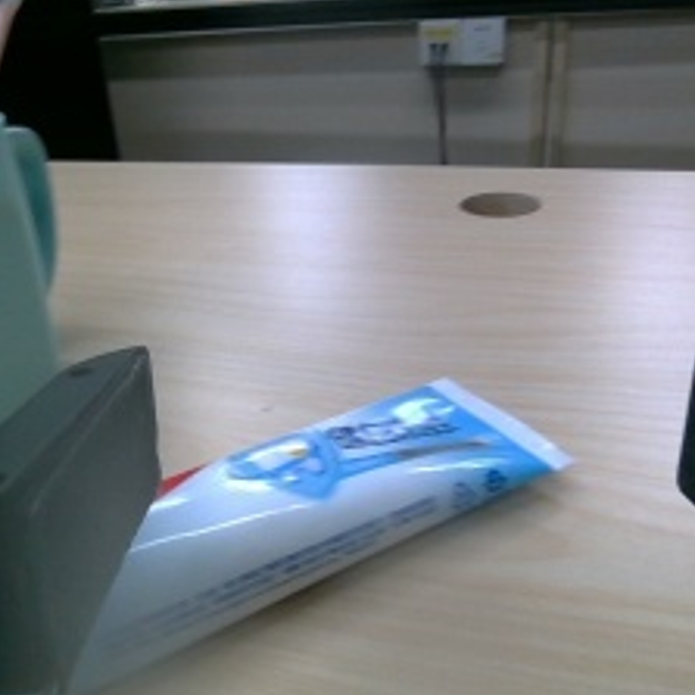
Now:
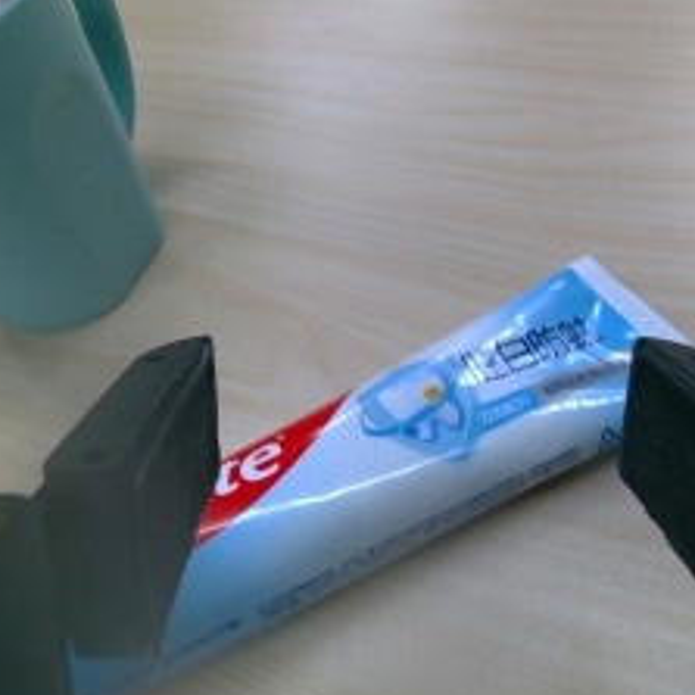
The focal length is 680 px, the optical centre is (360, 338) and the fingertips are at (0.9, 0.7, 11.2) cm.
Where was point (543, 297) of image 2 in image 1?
[405, 401]
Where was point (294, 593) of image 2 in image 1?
[142, 626]
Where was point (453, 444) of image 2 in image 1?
[315, 485]
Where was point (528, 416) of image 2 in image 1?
[386, 468]
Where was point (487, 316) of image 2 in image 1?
[353, 410]
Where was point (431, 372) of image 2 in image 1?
[299, 439]
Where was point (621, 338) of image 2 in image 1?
[472, 429]
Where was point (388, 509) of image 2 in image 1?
[250, 541]
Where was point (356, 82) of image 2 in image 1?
[254, 279]
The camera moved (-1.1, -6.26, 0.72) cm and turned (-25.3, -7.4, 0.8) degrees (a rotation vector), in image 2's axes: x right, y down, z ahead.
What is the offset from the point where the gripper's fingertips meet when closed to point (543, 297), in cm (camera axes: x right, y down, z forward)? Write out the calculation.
Same point in image 1: (405, 401)
Lens distortion: small
Without the rotation = (405, 401) rotated by (25.3, 7.4, -0.8) degrees = (500, 87)
Shift in y = 87 - 297 = -210 px
Pixels from centre = 87 - 338 = -251 px
Depth = (focal length * move down - pixels from centre * move ahead) / shift = (680 * (-6.26) - (-251) * 0.72) / (-210) = (-4256.8 - (-180.72)) / (-210) = -4076.08 / (-210) = 19.4 cm
Right of the camera = (x - centre x) * depth / focal length = (543 - 360) * 19.4 / 680 = 5.2 cm
Down from the camera = (y - centre y) * depth / focal length = (297 - 338) * 19.4 / 680 = -1.2 cm
Offset = (right, down, depth) - fingertips = (5.2, -1.2, 19.4) - (0.9, 0.7, 11.2) = (4.3, -1.9, 8.2) cm
If I closed now, would that point be between the fingertips? no
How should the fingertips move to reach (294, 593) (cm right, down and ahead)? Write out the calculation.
Same point in image 1: (142, 626)
Lens distortion: small
Without the rotation = (142, 626) rotated by (25.3, 7.4, -0.8) degrees = (251, 308)
Shift in y = 308 - 593 = -285 px
Pixels from centre = 308 - 338 = -30 px
Depth = (focal length * move down - pixels from centre * move ahead) / shift = (680 * (-6.26) - (-30) * 0.72) / (-285) = (-4256.8 - (-21.6)) / (-285) = -4235.2 / (-285) = 14.9 cm
Right of the camera = (x - centre x) * depth / focal length = (294 - 360) * 14.9 / 680 = -1.4 cm
Down from the camera = (y - centre y) * depth / focal length = (593 - 338) * 14.9 / 680 = 5.6 cm
Offset = (right, down, depth) - fingertips = (-1.4, 5.6, 14.9) - (0.9, 0.7, 11.2) = (-2.3, 4.9, 3.7) cm
If I closed now, would that point be between the fingertips? no
